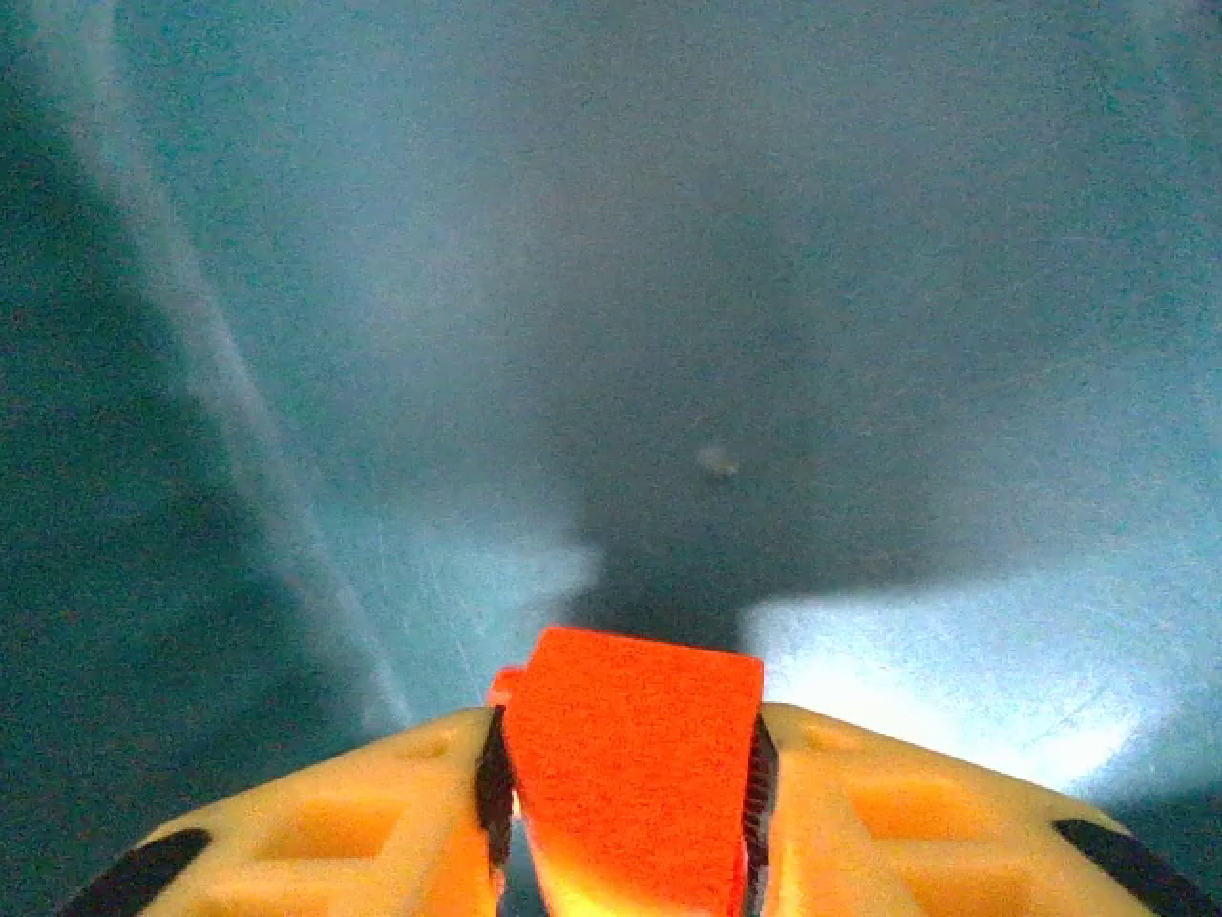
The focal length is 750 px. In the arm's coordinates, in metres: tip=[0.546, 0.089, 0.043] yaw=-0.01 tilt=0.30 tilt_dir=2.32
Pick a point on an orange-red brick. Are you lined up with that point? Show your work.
Orange-red brick: at (629, 717)
Where the gripper would land: (626, 742)
Offset right in the image ~ 0.002 m
Offset up in the image ~ 0.007 m
Image right, in the arm's axes = (cos(yaw), sin(yaw)) = (cos(-0.01), sin(-0.01)) = (1.000, -0.010)
Image up, in the arm's axes = (-sin(yaw), cos(yaw)) = (0.010, 1.000)
Move = offset right * image right + offset up * image up = 0.002 * (1.000, -0.010) + 0.007 * (0.010, 1.000) = (0.002, 0.007) m
New position = tip + move = (0.546, 0.089) + (0.002, 0.007) = (0.548, 0.096) m
Length of the move = sqrt(0.002**2 + 0.007**2) = 0.007 m
Lined up (within 0.02 m)? 0.007 < 0.02, so yes
